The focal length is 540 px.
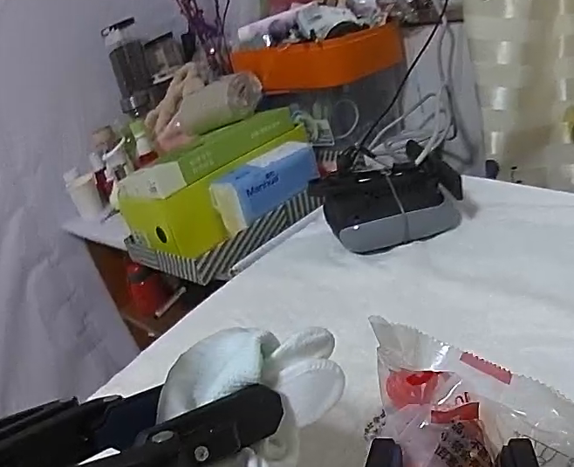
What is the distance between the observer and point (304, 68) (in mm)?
850

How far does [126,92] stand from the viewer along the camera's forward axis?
3.942 ft

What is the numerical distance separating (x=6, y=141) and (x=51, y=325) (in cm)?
43.5

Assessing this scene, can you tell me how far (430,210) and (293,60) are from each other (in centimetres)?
42.2

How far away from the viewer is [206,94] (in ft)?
2.709

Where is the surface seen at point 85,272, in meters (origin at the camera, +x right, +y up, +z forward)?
(-0.500, -0.077, 1.255)

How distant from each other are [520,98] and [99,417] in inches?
25.25

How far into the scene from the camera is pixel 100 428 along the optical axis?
18.5cm

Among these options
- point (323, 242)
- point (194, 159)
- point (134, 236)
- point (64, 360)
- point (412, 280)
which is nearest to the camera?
point (412, 280)

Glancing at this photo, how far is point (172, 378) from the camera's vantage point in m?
0.195

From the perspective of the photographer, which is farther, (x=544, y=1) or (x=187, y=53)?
(x=187, y=53)

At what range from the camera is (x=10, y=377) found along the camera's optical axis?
1146 millimetres

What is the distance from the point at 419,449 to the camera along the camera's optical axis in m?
0.108

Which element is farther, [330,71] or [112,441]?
[330,71]

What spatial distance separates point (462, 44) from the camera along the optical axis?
833 millimetres

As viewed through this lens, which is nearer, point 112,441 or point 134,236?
point 112,441

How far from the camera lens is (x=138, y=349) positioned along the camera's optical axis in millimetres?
1367

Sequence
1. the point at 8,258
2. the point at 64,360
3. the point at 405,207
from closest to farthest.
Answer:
the point at 405,207 → the point at 8,258 → the point at 64,360

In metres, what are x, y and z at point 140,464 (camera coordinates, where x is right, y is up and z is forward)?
(-0.043, -0.060, 0.134)

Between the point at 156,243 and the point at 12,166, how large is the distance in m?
0.609

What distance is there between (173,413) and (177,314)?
3.477 ft

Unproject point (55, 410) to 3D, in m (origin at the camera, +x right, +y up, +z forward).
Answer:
(-0.095, -0.063, 0.190)

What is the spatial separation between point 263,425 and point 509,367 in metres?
0.253
